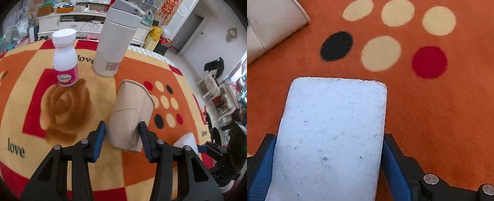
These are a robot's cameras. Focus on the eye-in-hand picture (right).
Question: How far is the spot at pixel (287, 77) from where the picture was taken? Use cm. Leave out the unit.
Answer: 17.1

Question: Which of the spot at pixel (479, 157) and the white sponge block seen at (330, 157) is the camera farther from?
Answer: spot at pixel (479, 157)

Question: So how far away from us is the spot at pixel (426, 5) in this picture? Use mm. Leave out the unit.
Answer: 185

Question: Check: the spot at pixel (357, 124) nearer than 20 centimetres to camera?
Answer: yes

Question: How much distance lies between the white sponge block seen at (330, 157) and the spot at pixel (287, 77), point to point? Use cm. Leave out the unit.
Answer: 10.3

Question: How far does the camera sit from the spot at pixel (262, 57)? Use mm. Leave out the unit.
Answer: 190

